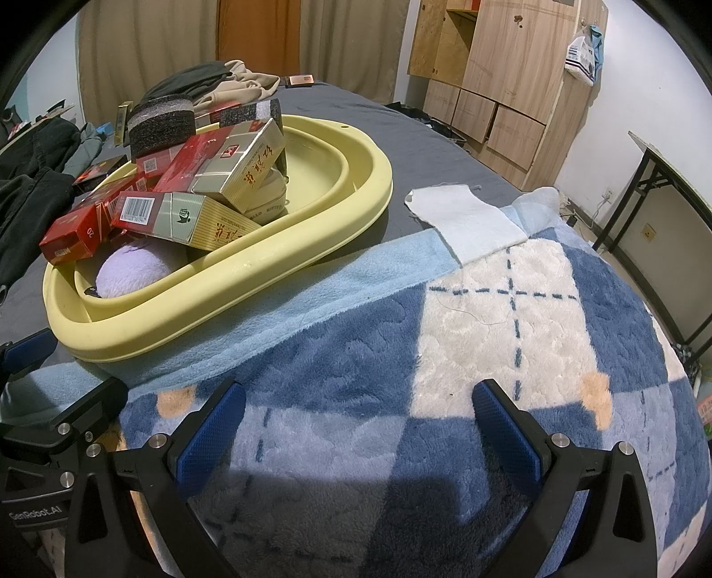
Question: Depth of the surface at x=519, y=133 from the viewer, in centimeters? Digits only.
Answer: 116.7

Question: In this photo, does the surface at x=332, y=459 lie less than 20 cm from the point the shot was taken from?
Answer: Yes

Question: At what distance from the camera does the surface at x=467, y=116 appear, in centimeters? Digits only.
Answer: 134.3

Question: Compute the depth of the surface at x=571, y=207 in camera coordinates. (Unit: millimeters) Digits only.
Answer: 1247

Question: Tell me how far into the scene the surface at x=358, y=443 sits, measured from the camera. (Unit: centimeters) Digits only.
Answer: 7.7

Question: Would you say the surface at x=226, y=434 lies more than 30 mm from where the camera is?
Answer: Yes

